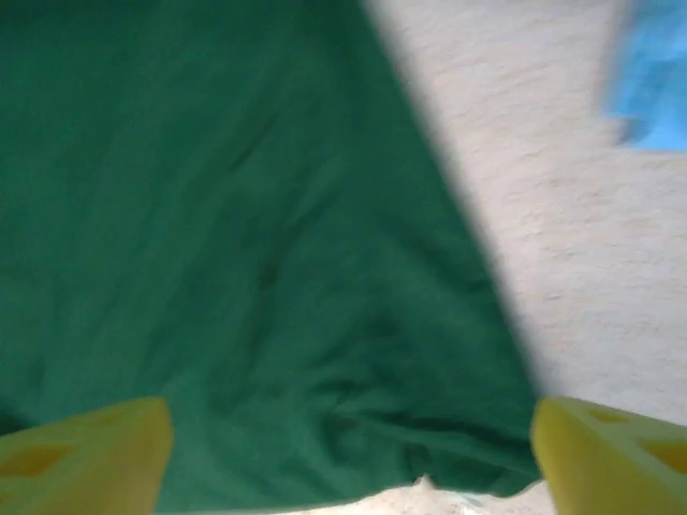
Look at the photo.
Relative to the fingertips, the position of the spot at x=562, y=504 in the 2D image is lower.
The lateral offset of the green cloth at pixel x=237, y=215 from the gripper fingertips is 72 mm left.
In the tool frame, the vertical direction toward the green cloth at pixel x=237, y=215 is down.
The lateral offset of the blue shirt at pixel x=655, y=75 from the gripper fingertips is 180 mm right.
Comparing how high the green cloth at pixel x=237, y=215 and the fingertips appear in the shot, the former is higher.
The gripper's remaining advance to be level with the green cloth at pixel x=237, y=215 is 191 mm.
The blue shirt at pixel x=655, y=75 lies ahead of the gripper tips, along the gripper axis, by 200 mm.
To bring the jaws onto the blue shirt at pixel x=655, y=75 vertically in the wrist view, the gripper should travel 62 mm up.
